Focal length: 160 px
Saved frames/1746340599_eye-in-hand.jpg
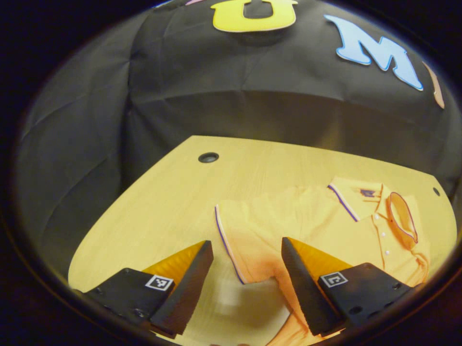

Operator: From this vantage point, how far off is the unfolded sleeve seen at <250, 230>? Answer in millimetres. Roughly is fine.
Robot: 212
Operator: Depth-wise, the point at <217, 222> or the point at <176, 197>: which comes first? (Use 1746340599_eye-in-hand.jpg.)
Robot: point at <217, 222>
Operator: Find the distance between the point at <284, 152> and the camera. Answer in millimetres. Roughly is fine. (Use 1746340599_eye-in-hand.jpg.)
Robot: 429
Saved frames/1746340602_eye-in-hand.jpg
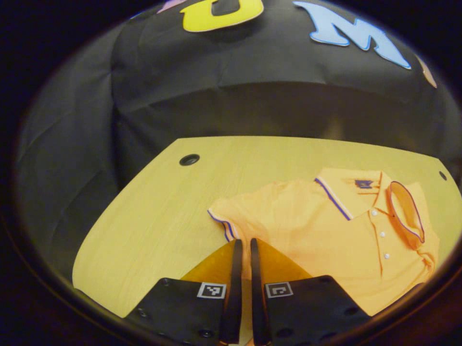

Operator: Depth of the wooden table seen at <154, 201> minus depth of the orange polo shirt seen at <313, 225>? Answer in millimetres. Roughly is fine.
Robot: 111
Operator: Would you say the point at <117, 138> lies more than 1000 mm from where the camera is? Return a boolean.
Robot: false
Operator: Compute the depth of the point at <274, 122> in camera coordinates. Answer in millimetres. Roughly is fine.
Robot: 440
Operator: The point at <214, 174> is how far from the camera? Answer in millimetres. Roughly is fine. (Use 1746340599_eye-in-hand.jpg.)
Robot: 352
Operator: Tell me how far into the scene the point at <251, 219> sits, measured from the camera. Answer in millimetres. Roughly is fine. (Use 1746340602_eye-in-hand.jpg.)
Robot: 197
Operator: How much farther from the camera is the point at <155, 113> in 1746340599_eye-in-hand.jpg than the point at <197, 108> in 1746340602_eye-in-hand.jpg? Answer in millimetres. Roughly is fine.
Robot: 119
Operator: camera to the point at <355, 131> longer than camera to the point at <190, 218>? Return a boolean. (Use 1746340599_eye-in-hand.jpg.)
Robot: true
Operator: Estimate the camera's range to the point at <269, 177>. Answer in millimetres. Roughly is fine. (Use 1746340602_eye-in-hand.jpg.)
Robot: 290
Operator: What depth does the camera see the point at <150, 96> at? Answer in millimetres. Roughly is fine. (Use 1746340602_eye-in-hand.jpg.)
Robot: 511
